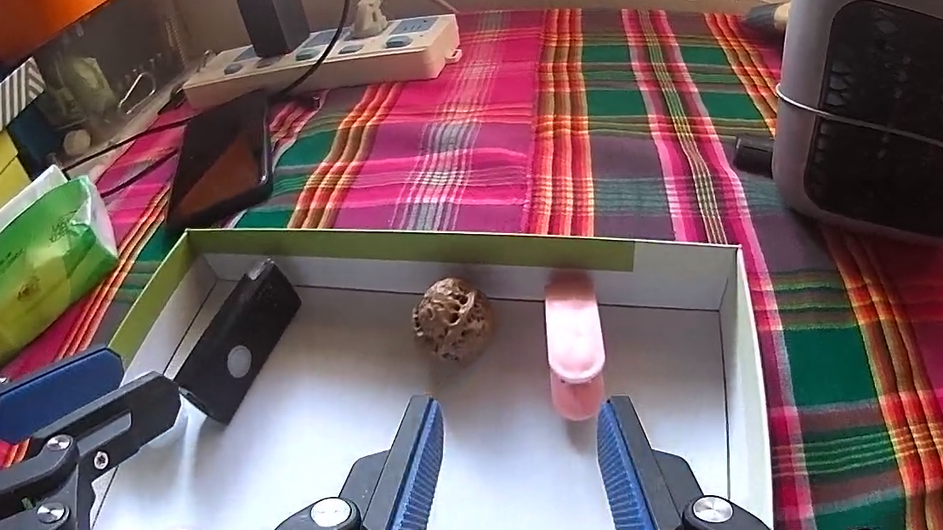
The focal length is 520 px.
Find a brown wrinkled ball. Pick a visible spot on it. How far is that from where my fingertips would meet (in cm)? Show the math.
Where the fingertips would meet: at (519, 424), depth ≈ 12.9 cm
Brown wrinkled ball: at (451, 318), depth ≈ 17.6 cm
Ahead = object depth - fingertip depth = 17.6 - 12.9 = 4.7 cm
Right of the fingertips ≈ -2.3 cm
Down from the fingertips ≈ -2.4 cm
Total distance = √(ahead² + right² + down²) = √(4.7² + (-2.3)² + (-2.4)²) = 5.8 cm
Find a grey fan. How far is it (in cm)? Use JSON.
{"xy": [900, 92], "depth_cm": 15.6}
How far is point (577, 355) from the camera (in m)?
0.16
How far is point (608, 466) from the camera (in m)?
0.11
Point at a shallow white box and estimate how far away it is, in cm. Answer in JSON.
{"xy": [744, 355], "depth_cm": 15.2}
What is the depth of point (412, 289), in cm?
21.3
